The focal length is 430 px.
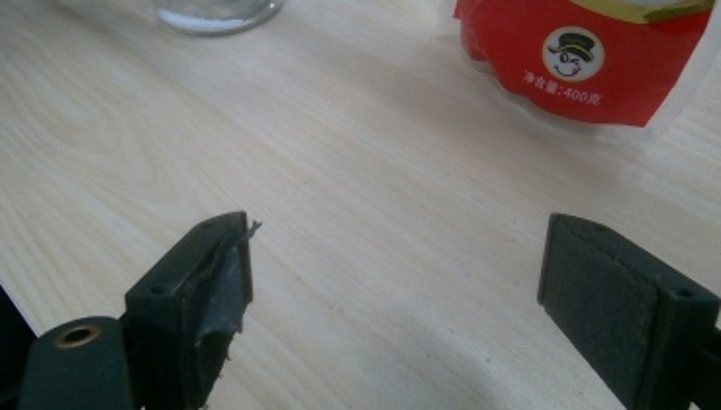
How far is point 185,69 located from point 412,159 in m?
0.131

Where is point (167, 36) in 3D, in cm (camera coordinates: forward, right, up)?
(24.1, -11.0, 9.6)

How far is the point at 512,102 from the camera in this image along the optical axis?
200mm

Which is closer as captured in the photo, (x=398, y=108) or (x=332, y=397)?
(x=332, y=397)

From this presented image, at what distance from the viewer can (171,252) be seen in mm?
76

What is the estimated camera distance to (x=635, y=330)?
69mm

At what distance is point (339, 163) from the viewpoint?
180 millimetres

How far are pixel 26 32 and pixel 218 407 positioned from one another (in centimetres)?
25.5

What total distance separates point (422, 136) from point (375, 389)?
10.8cm

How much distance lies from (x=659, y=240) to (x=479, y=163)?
7.0 cm

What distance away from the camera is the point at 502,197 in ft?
0.550

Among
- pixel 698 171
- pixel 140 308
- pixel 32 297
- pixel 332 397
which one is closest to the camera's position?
pixel 140 308

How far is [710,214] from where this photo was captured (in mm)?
160

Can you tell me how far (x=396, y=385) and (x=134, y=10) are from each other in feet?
0.869

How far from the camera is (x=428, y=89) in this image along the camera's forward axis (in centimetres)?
20.8

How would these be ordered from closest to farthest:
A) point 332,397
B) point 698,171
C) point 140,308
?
point 140,308, point 332,397, point 698,171

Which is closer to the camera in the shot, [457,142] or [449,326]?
[449,326]

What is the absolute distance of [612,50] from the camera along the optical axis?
152 millimetres

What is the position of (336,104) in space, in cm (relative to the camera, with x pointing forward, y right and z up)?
(20.2, -1.2, 4.7)

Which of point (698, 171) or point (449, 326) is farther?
point (698, 171)

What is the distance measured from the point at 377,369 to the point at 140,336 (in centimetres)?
8.2

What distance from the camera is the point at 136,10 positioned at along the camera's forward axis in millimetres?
259

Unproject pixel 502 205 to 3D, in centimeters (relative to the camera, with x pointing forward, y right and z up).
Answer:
(16.5, 5.5, 0.0)
